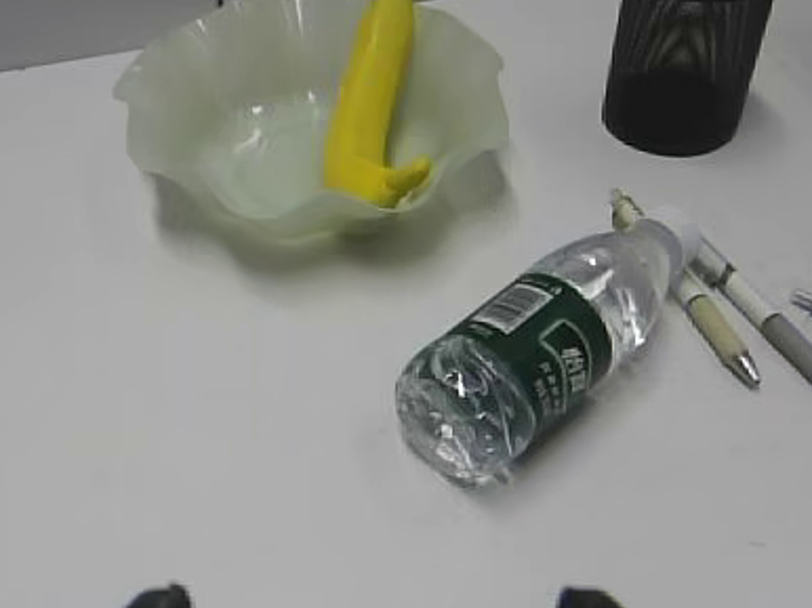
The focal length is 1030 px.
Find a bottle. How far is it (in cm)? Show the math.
Location: (505, 375)
Endpoints: (507, 288), (597, 383)
Span in pixels = √((597 − 507)² + (383 − 288)²) = 131 px
Actual span ≈ 5.5 cm
Depth = focal length × actual span ÷ span in pixels = 1030 × 5.5 ÷ 131 = 43.2 cm
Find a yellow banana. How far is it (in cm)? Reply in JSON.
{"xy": [375, 76], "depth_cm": 57.6}
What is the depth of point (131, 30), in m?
0.693
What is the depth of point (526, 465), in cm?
44.7
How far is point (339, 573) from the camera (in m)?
0.413
